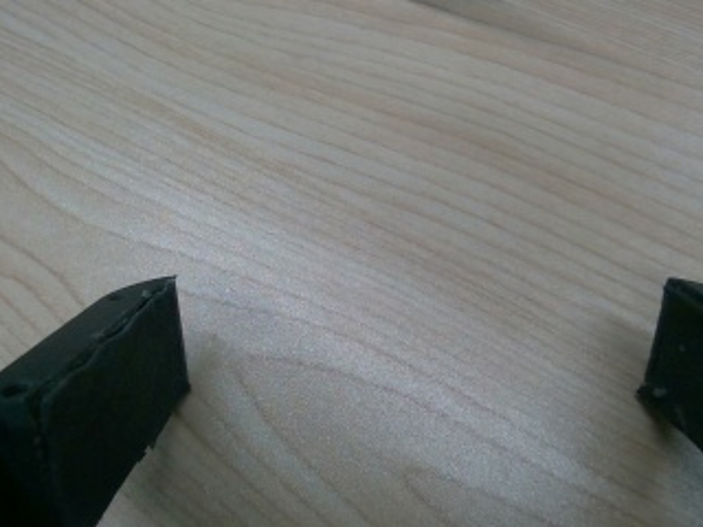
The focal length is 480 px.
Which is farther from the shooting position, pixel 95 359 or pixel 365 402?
pixel 365 402

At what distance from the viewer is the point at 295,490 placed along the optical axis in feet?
0.292

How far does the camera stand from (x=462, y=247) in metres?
0.110

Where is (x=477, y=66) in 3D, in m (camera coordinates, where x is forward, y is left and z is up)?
(0.136, -0.037, 0.057)

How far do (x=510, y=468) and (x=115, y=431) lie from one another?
2.68 inches

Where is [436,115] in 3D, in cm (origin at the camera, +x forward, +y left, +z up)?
(12.9, -2.3, 4.0)

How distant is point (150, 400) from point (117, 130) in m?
0.085

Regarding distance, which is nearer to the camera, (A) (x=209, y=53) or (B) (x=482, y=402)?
(B) (x=482, y=402)

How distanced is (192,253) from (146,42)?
2.98 inches

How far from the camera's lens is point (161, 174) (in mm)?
123

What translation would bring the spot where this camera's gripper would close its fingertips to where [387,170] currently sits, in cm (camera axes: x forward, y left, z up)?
(0.9, 0.5, 3.0)

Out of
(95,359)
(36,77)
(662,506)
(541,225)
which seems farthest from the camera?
(36,77)

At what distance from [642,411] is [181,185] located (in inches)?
4.54

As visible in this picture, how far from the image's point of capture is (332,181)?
0.393ft

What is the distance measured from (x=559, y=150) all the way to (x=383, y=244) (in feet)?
0.178

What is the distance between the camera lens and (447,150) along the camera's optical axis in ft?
0.404

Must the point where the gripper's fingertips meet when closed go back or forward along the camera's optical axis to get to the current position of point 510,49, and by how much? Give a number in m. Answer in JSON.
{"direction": "forward", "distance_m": 0.028}

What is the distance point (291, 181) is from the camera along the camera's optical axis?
0.120m

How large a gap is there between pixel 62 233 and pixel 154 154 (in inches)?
1.15

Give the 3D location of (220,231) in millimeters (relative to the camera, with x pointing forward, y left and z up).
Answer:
(114, 31, 8)

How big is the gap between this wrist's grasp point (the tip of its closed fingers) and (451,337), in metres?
0.016

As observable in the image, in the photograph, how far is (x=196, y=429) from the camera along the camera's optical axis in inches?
3.72

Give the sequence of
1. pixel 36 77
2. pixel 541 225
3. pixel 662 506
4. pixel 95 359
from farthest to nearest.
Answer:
pixel 36 77
pixel 541 225
pixel 662 506
pixel 95 359

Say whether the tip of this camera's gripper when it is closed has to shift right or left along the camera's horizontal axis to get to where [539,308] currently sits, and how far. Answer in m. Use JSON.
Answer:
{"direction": "right", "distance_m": 0.027}

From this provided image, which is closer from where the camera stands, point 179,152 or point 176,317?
point 176,317

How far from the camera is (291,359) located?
100mm

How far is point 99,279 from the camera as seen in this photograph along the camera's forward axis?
0.110m
